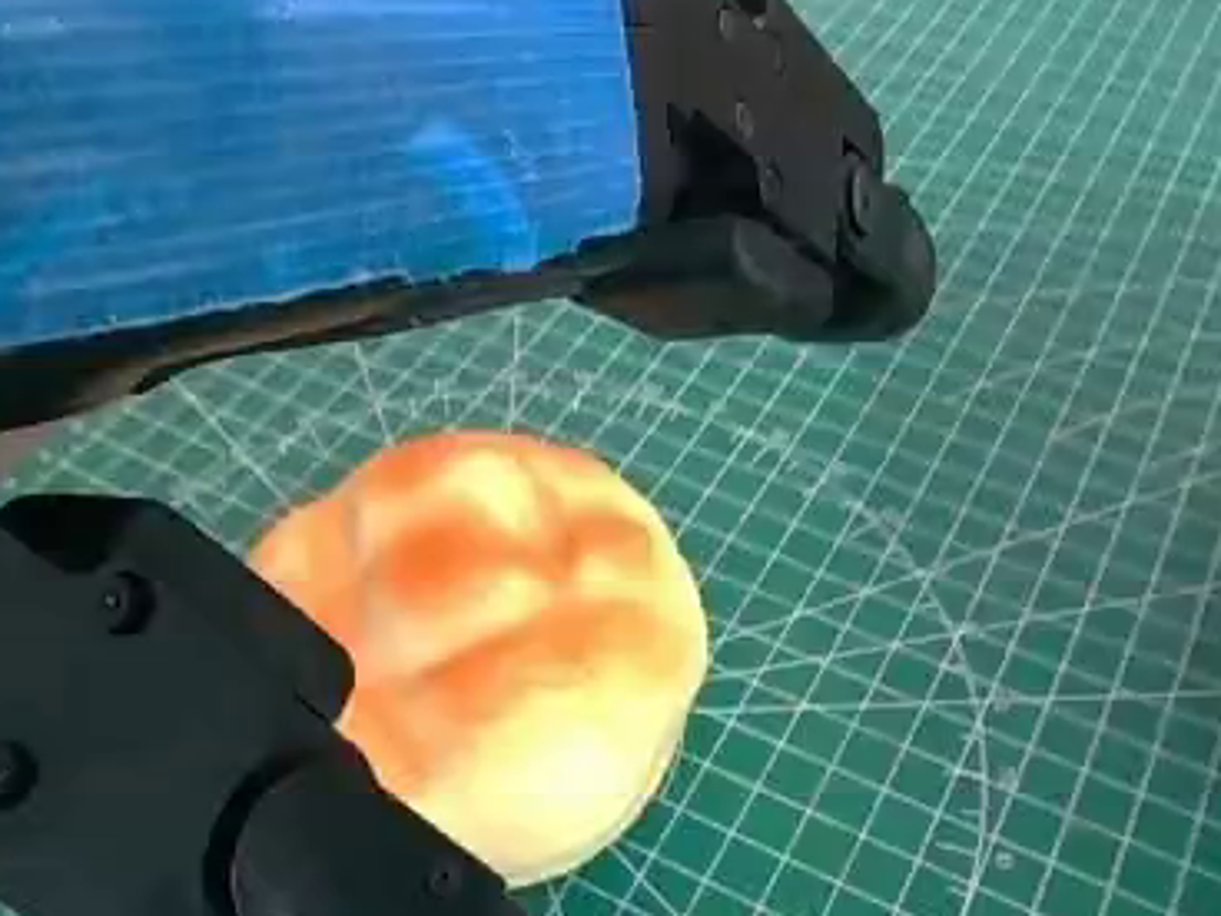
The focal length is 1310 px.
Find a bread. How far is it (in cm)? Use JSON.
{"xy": [509, 599], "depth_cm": 19.3}
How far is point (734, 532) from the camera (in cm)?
25.8
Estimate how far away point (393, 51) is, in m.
0.07
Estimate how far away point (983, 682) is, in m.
0.23
